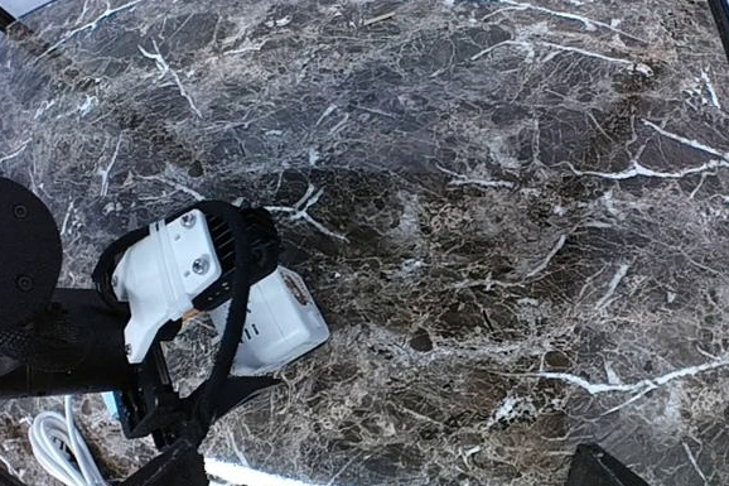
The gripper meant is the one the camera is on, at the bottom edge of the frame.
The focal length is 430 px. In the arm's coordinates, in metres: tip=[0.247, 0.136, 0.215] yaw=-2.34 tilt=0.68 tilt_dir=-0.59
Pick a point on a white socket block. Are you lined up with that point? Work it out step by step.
White socket block: at (285, 327)
Going straight down, the gripper lands at: (430, 391)
Gap right in the image ≈ -0.086 m
Gap up in the image ≈ 0.043 m
Image right, in the arm's axes = (cos(yaw), sin(yaw)) = (cos(-2.34), sin(-2.34)) = (-0.696, -0.718)
Image up, in the arm's axes = (-sin(yaw), cos(yaw)) = (0.718, -0.696)
Move = gap right × image right + gap up × image up = -0.086 × (-0.696, -0.718) + 0.043 × (0.718, -0.696) = (0.091, 0.032) m
Target = tip + move = (0.247, 0.136) + (0.091, 0.032) = (0.338, 0.168) m
Distance to move = √(0.091² + 0.032²) = 0.096 m
Lined up (within 0.02 m)? 0.096 ≥ 0.02, so no
